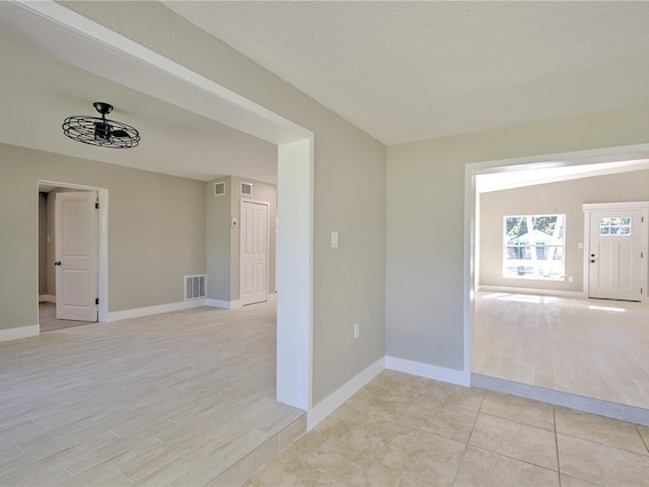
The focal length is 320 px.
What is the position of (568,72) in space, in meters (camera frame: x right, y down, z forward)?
(1.52, -1.06, 1.99)

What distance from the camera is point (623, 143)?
2.45m

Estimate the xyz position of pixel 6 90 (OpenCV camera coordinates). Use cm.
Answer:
(-247, -118, 255)

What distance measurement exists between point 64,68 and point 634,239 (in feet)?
32.5

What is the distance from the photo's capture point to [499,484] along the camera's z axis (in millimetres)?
1824

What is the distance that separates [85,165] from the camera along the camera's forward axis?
15.6 feet

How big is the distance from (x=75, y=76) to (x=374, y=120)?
2.24 meters

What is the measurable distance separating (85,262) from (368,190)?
4.59 meters

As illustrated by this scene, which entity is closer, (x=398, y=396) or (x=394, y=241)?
(x=398, y=396)

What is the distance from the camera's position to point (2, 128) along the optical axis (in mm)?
3476

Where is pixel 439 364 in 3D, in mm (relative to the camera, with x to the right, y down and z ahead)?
(1144, 1197, 3198)

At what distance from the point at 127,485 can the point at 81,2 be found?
2105mm

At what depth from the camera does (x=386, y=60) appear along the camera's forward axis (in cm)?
188

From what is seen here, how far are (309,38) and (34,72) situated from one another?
2.01 m

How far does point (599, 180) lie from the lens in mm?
7465

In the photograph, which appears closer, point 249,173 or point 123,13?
point 123,13

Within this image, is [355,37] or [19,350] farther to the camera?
[19,350]

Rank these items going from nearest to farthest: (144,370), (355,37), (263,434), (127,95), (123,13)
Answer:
(123,13) < (355,37) < (263,434) < (127,95) < (144,370)

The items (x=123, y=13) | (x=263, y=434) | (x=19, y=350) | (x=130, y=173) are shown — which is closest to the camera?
(x=123, y=13)

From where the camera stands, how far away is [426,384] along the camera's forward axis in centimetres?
310

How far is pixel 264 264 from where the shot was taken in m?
6.78

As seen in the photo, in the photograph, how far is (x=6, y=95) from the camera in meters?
2.64

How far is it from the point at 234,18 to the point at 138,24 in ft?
1.39
